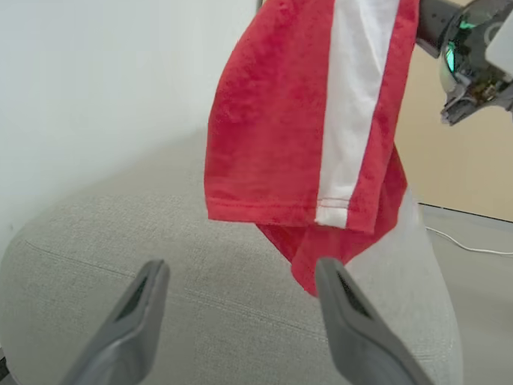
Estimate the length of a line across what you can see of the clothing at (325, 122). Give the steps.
True size ≈ 12.1 cm
Edges: (213, 108), (394, 132)
Apparent size = sqrt((394 - 213)^2 + (132 - 108)^2) = 183 px
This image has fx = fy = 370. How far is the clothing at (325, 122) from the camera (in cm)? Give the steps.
Distance from the camera = focal length * true size / apparent size = 370 * 12.1 / 183 = 24.5 cm
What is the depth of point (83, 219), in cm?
45.3
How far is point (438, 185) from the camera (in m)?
1.56
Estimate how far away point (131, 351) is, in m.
0.08
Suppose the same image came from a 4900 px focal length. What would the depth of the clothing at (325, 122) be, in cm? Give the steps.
Distance from the camera = focal length * true size / apparent size = 4900 * 12.1 / 183 = 324.0 cm
